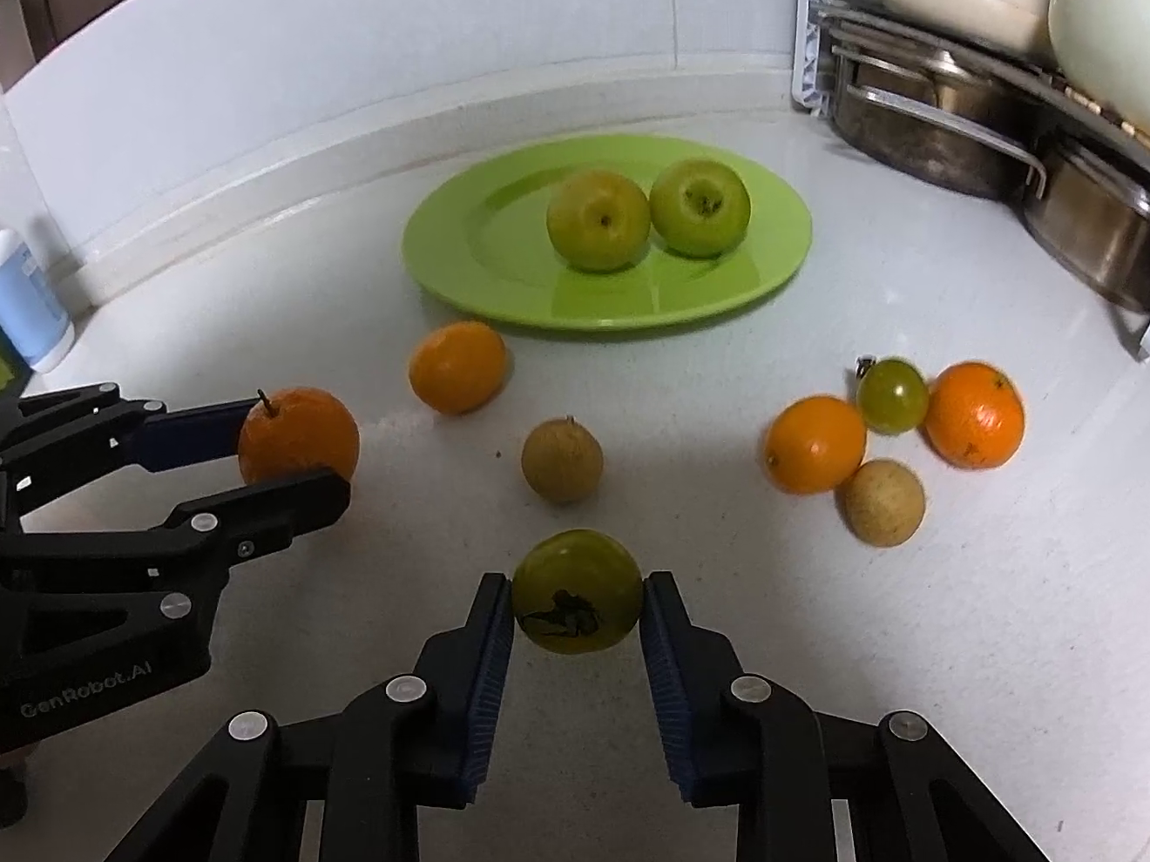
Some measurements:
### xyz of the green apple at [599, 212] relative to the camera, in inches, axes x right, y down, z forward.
(0.4, -4.0, 8.6)

